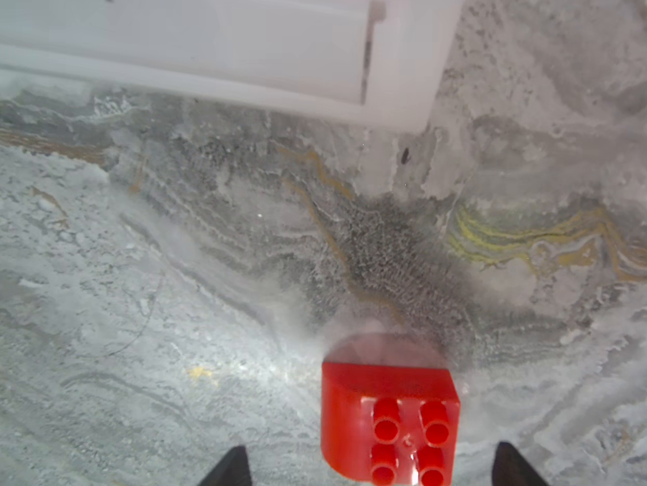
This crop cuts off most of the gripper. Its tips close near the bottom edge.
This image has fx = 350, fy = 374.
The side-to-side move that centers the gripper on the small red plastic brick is 0.7 centimeters to the right.
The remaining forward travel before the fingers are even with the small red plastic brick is 2.0 centimeters.
